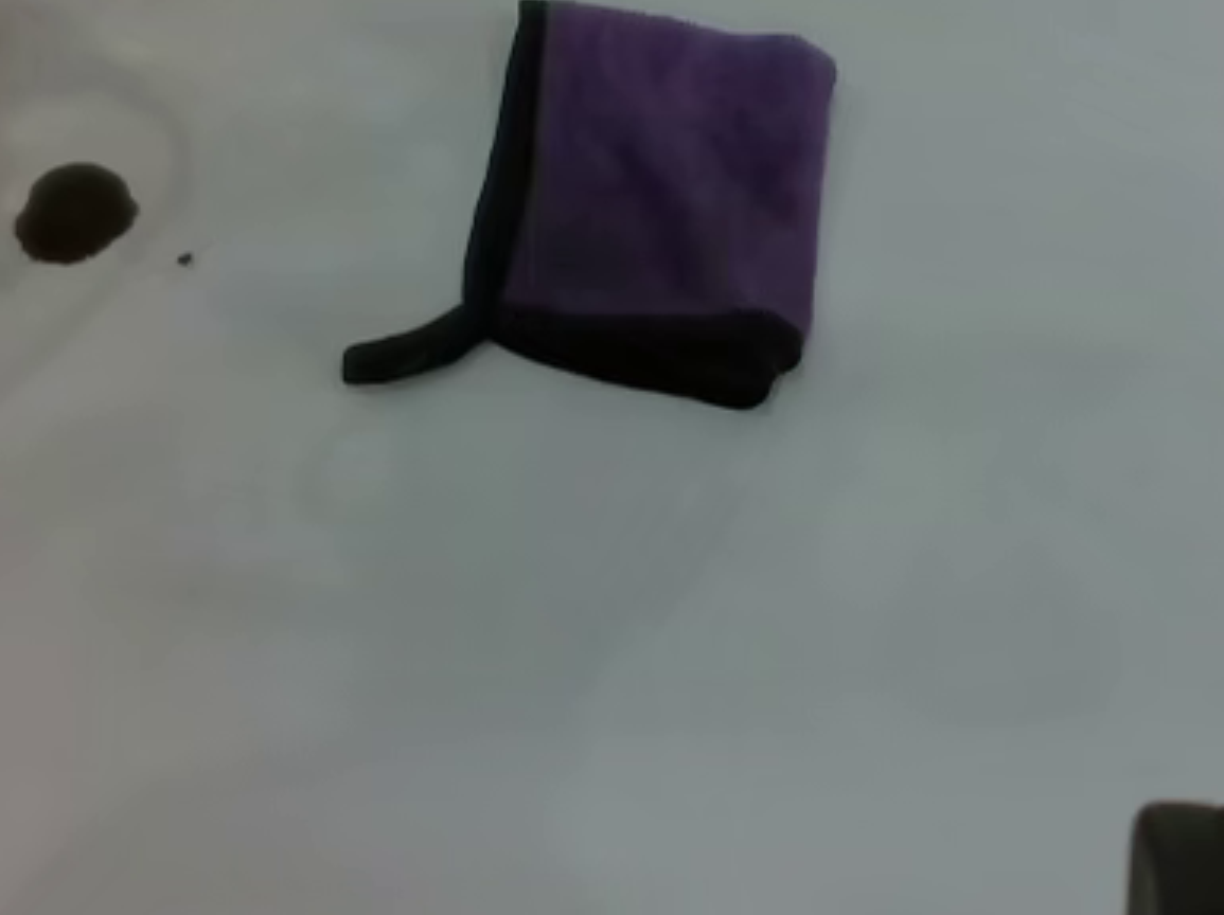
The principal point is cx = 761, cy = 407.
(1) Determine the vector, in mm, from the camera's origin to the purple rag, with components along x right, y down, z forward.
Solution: (-34, -56, 572)
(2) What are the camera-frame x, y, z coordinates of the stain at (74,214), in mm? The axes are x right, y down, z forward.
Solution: (-205, -58, 582)
